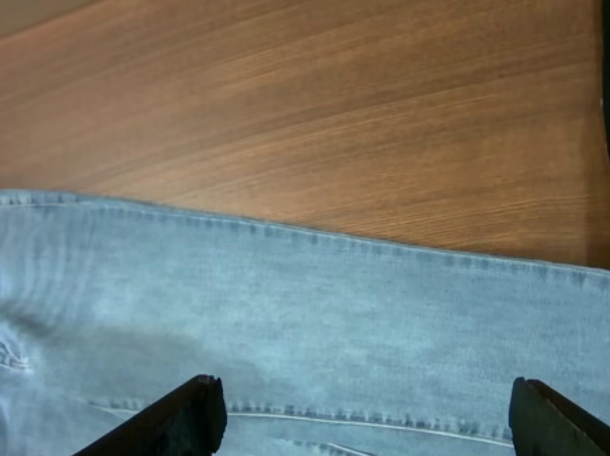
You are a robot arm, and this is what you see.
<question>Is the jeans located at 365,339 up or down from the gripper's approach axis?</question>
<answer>down</answer>
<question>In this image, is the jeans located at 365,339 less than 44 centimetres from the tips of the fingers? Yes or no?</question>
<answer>yes</answer>
